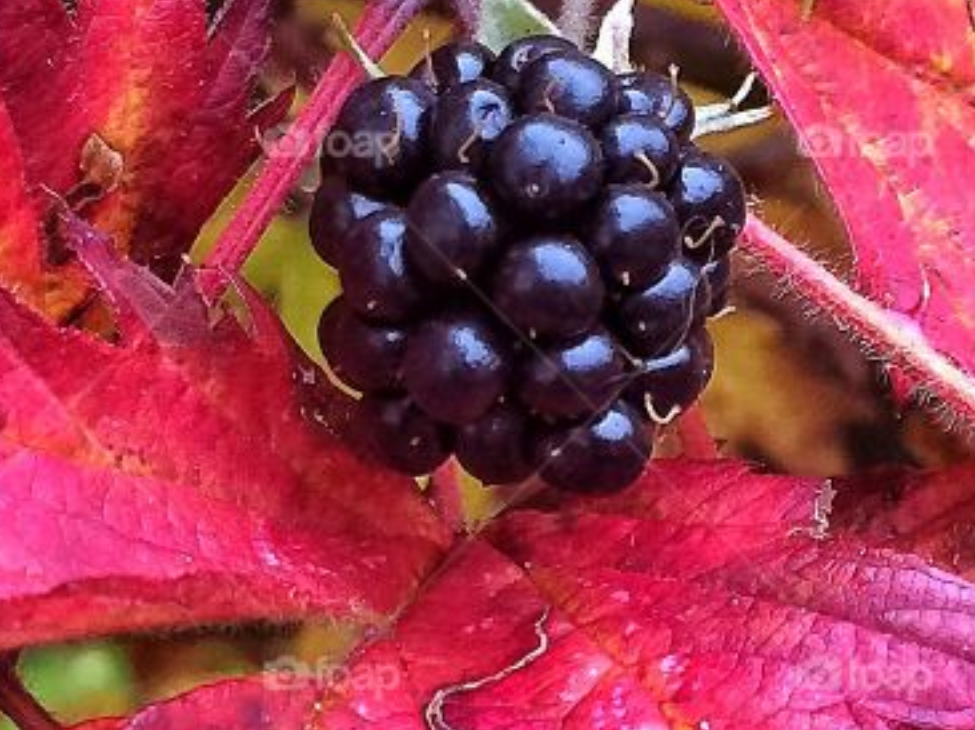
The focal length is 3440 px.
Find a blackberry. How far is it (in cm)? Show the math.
Pixel: (520, 265)
Endpoints: (504, 483), (539, 35)
Apparent size = √((539 − 504)² + (483 − 35)²) = 449 px
Real size ≈ 2.0 cm
Depth = focal length × real size ÷ apparent size = 3440 × 2.0 ÷ 449 = 15.3 cm
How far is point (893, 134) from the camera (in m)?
0.170
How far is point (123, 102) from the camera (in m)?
0.160
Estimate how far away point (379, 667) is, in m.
0.155
